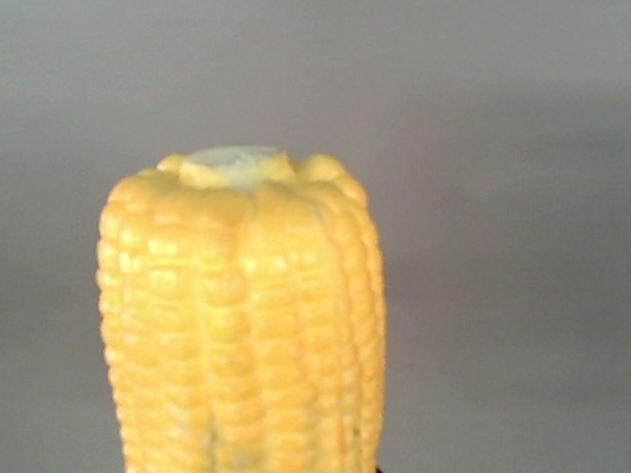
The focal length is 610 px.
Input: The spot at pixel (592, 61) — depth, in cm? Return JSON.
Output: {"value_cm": 32.0}
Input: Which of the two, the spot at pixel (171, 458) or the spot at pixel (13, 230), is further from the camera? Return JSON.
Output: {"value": "spot at pixel (13, 230)"}
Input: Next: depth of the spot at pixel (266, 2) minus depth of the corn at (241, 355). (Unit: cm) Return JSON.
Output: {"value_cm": 20.8}
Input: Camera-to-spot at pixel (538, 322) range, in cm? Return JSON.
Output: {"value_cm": 37.3}
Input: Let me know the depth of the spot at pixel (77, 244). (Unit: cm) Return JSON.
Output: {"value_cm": 37.1}
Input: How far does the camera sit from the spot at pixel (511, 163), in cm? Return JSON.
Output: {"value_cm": 34.0}
